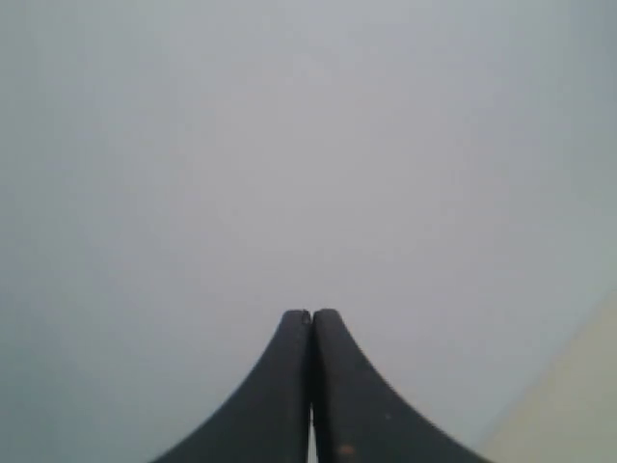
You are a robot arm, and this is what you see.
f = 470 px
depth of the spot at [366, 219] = 0.65 metres
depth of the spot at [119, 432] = 0.63 metres
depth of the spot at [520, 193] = 0.66 metres
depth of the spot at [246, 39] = 0.61 metres
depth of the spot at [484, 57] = 0.65 metres
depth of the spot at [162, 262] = 0.62 metres
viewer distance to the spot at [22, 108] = 0.59 metres
